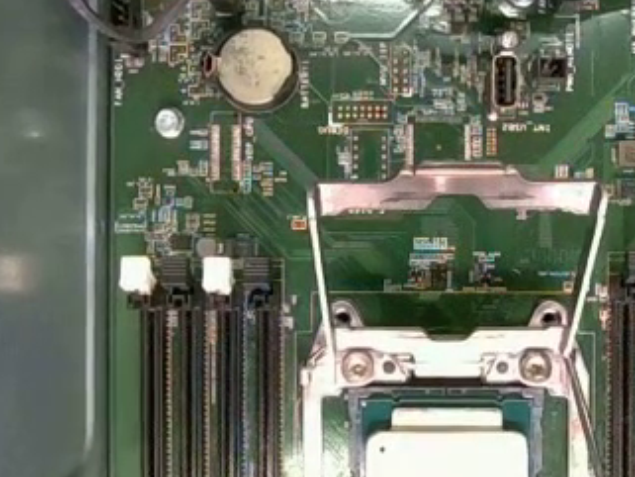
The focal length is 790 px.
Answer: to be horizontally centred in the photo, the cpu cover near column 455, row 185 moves left.
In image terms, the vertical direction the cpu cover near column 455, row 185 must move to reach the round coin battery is up.
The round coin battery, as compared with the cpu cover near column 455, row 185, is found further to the left in the image.
